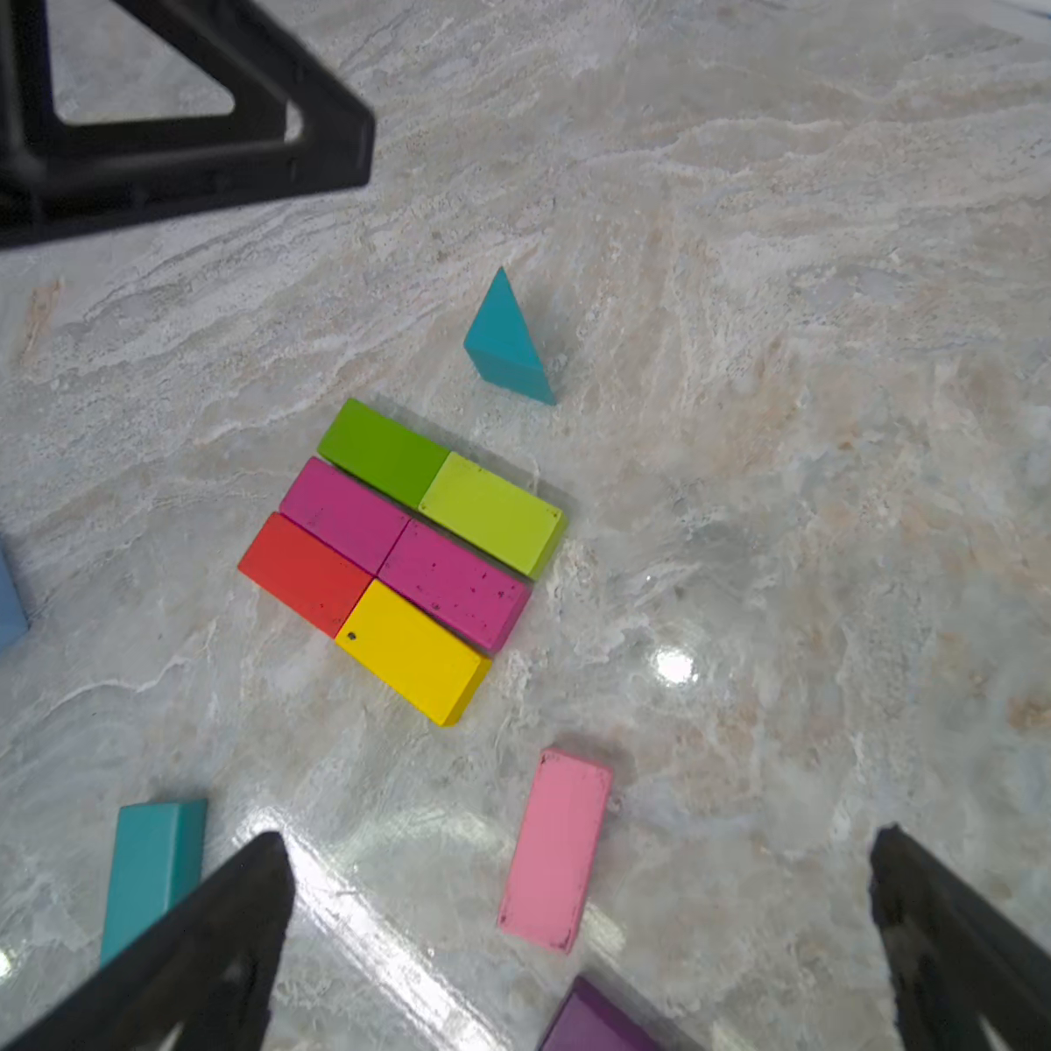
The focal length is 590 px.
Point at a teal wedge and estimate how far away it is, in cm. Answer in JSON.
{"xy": [506, 350], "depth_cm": 26.7}
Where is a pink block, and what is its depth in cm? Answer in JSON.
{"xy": [555, 851], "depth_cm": 22.2}
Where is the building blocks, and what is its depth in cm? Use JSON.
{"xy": [403, 556], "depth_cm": 26.1}
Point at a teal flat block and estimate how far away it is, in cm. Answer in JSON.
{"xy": [152, 874], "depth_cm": 23.7}
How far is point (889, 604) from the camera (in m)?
0.24
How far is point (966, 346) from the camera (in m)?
0.27
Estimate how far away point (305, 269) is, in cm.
33.0
